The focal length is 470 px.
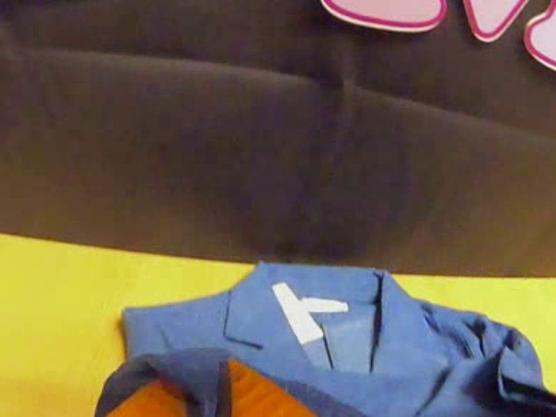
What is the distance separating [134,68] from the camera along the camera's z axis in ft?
1.293

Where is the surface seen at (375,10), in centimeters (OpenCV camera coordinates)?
(9.4, -19.7, 37.0)

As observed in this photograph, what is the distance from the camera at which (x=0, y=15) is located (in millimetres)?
341

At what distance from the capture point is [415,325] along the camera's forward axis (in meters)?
0.451

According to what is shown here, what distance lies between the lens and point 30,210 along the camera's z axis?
0.490 metres

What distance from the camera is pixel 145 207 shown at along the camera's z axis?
0.497 m

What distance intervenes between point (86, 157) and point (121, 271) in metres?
0.154

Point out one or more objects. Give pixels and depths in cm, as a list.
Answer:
- blue shirt (436, 388): 37.1 cm

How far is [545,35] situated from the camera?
0.368m

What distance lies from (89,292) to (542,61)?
548mm

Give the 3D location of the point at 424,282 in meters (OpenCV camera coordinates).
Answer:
(0.189, 0.106, 0.559)

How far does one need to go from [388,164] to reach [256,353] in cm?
24.9

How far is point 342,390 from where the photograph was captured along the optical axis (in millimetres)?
359

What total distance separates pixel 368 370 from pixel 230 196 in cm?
25.0

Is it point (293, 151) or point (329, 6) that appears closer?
point (329, 6)

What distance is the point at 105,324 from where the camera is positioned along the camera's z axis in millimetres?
419

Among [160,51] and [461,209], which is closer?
[160,51]
